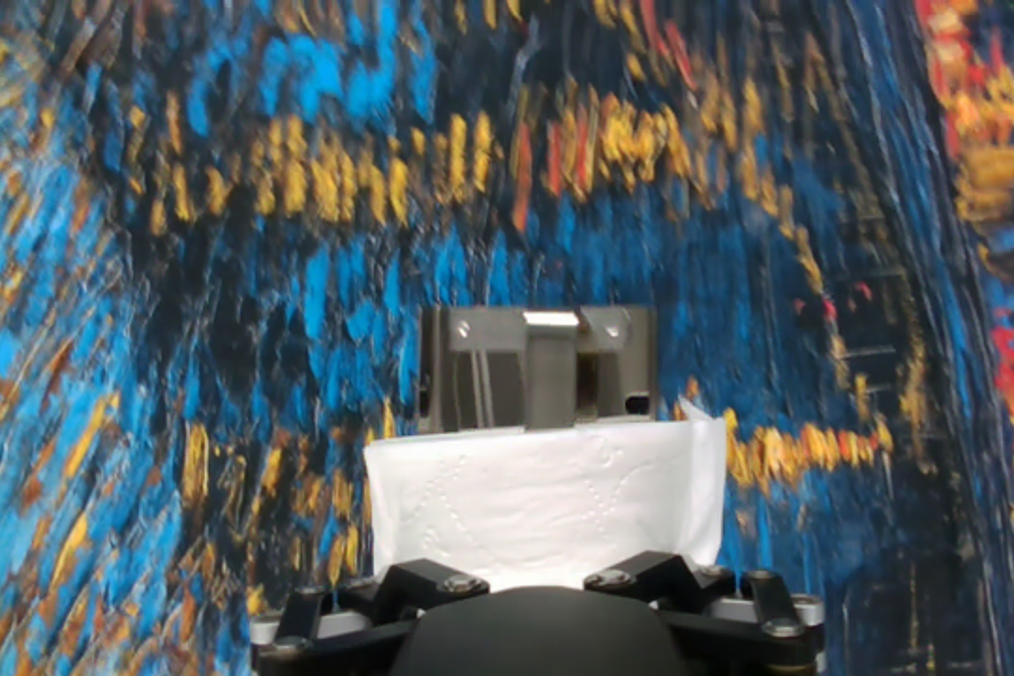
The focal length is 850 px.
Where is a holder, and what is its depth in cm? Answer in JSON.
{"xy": [539, 367], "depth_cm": 30.0}
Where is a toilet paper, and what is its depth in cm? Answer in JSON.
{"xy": [545, 494], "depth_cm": 21.7}
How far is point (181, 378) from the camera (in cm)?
37.5
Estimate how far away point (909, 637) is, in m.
0.36
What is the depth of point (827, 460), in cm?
36.5
